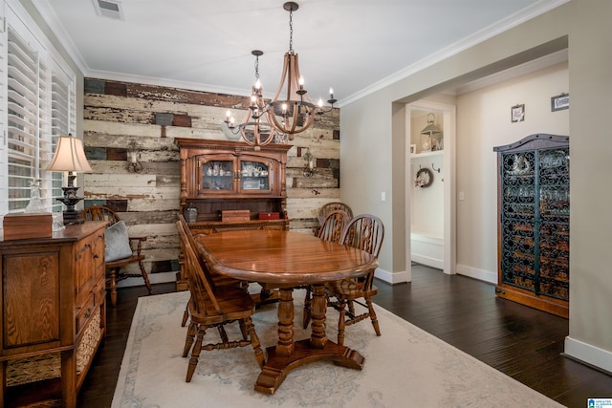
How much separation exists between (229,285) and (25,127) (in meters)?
1.87

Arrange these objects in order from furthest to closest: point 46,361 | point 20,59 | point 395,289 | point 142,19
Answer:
point 395,289
point 142,19
point 20,59
point 46,361

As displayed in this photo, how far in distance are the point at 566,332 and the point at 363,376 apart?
191cm

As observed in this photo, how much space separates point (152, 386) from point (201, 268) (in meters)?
0.79

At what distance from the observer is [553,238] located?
3.26m

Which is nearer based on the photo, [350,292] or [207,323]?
[207,323]

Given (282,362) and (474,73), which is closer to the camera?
(282,362)

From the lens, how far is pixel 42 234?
174 centimetres

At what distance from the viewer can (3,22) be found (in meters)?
2.01

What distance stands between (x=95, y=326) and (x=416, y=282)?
3.51 metres

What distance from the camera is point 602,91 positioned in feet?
7.16

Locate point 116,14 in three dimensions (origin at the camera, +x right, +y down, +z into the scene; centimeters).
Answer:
(-153, -153, 272)

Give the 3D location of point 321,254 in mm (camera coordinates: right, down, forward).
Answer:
(106, 340, 2262)

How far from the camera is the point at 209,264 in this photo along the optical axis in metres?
2.09

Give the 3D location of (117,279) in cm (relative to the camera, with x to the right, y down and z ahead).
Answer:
(-207, 83, 370)

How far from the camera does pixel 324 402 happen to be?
1.84 metres

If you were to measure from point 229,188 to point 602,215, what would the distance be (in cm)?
369

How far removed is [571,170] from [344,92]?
3081 millimetres

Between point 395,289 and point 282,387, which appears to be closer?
point 282,387

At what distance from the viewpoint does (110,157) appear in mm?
4109

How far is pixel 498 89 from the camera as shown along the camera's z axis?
166 inches

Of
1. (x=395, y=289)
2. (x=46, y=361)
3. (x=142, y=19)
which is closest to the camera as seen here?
(x=46, y=361)

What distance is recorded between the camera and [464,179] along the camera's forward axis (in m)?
4.68
